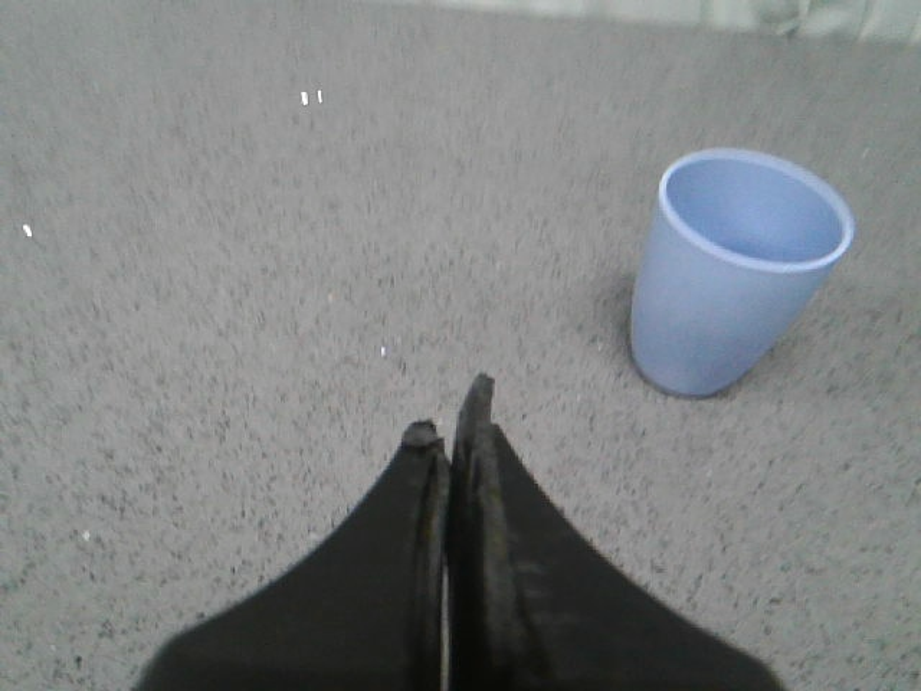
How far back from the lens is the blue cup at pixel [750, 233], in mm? roughly 342 millimetres
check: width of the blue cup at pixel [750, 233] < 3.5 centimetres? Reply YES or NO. NO
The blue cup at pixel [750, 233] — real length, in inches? roughly 4.6 inches
